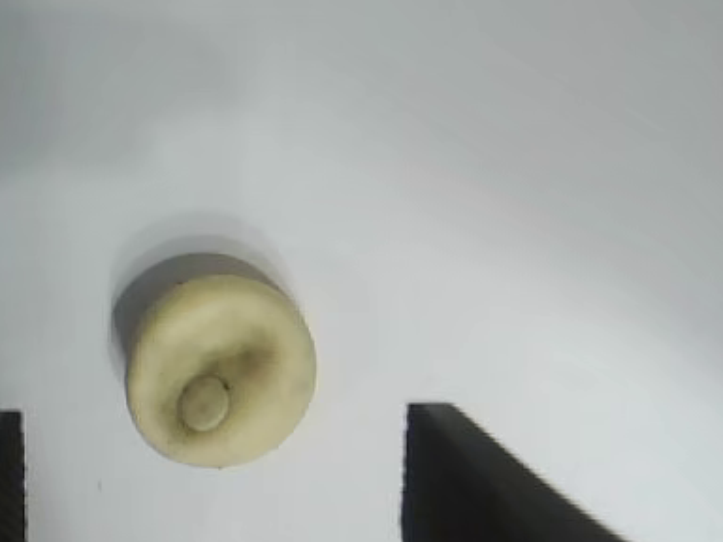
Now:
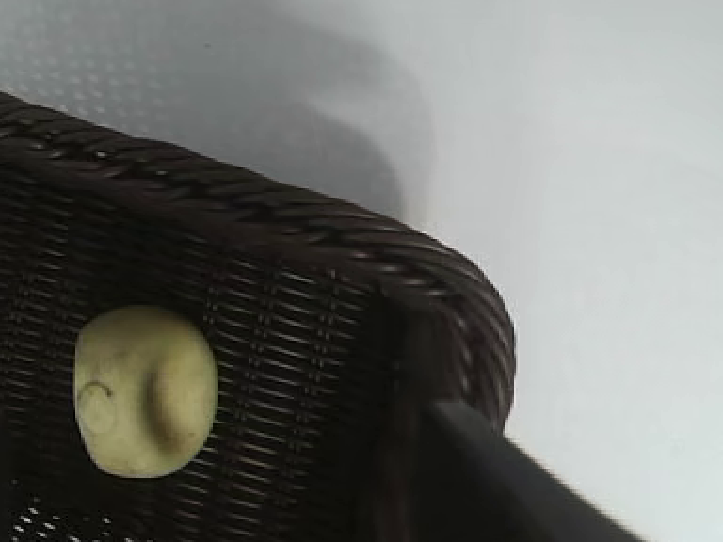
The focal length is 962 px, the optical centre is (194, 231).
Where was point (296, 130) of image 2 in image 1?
out of view
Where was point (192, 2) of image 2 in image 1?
out of view
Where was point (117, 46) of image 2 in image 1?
out of view
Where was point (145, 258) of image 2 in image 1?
out of view
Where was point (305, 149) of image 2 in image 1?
out of view
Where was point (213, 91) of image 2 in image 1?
out of view
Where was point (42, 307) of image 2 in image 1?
out of view
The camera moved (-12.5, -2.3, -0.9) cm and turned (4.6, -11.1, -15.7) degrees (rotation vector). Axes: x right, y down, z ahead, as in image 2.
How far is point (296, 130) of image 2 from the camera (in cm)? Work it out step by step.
Match in image 1: out of view, so can't triangulate
Estimated depth ≈ 37.5 cm
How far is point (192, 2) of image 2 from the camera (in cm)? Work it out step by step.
Match in image 1: out of view, so can't triangulate
Estimated depth ≈ 39.2 cm
